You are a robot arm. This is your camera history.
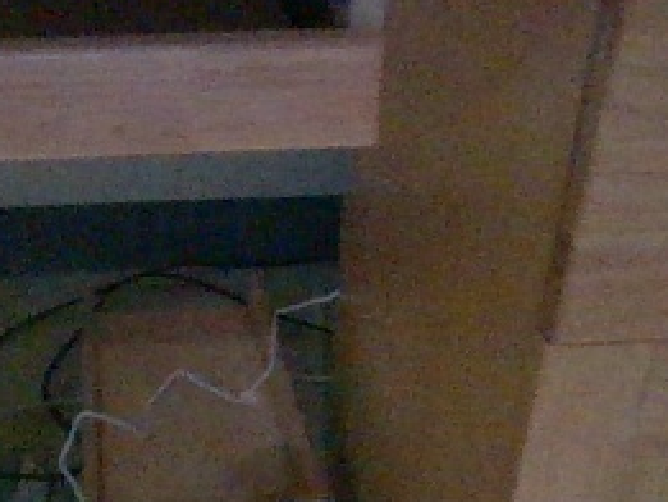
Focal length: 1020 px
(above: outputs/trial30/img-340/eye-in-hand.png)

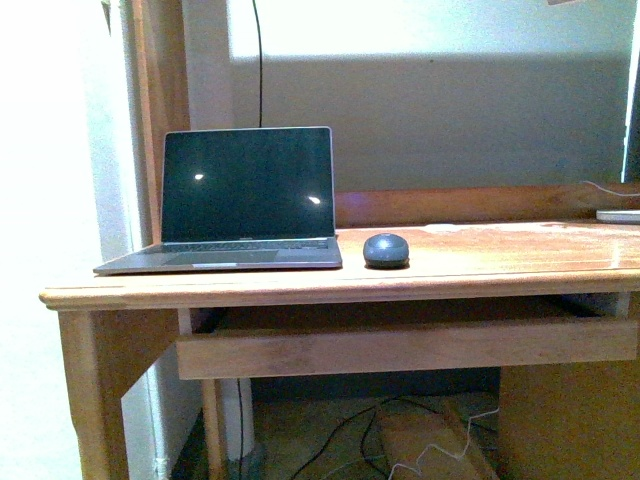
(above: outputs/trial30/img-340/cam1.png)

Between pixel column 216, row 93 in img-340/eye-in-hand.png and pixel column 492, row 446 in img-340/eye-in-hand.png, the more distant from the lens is pixel column 492, row 446 in img-340/eye-in-hand.png.
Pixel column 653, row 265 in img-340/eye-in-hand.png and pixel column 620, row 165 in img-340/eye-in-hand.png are 62 mm apart.
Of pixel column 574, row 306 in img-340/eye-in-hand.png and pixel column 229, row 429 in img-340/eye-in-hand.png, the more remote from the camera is pixel column 229, row 429 in img-340/eye-in-hand.png.
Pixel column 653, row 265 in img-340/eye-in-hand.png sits 516 mm from the camera.
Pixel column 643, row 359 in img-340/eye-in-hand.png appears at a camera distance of 548 mm.
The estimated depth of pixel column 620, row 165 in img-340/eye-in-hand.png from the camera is 483 mm.
